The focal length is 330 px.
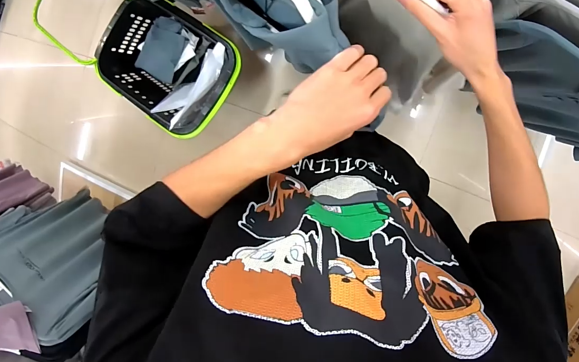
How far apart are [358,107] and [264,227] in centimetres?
16.1

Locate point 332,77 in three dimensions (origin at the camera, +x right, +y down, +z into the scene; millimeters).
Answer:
(45, -105, 320)

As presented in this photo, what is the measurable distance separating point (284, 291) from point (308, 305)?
26mm

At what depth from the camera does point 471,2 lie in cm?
24.8

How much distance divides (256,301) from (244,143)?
156 mm

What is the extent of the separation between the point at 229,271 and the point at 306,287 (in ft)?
0.226

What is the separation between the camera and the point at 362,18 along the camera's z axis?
1.359 feet

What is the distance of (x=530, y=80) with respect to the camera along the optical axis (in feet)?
1.553

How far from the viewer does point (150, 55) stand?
110.4 cm

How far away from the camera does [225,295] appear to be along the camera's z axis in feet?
0.784

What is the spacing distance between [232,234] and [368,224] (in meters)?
0.136

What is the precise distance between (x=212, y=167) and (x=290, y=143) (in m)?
0.085

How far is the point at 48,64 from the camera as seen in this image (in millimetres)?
1335

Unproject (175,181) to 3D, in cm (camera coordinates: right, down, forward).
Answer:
(-12.4, 0.1, 33.9)

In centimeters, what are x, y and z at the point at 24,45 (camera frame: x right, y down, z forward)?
(-157.9, -76.2, 130.7)

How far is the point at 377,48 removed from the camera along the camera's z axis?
484mm

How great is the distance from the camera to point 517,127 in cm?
30.1

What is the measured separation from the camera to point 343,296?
22.1 centimetres
